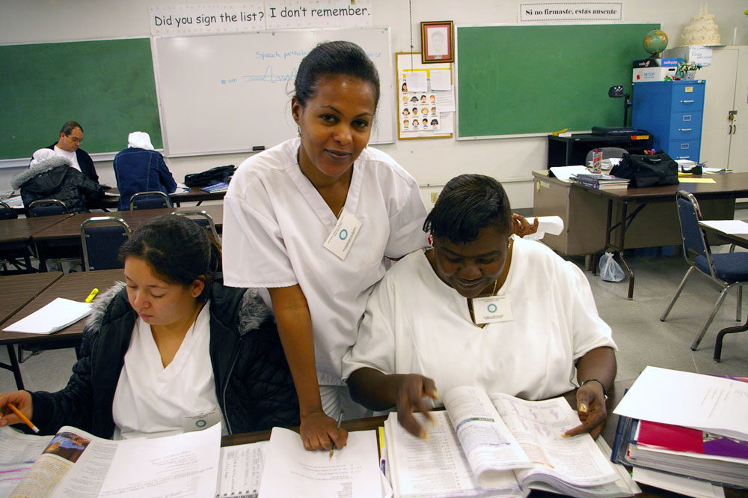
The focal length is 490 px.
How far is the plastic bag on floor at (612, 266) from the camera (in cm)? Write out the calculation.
Endpoints: (611, 253), (611, 282)
True span ≈ 23.3 cm
Span in pixels = 282 - 253 = 29 px
Distance = focal length × true span / span in pixels = 490 × 23.3 / 29 = 393.7 cm
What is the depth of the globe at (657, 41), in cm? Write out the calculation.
Endpoints: (655, 29), (655, 57)
True span ≈ 30.9 cm
Span in pixels = 57 - 29 = 28 px
Distance = focal length × true span / span in pixels = 490 × 30.9 / 28 = 540.8 cm
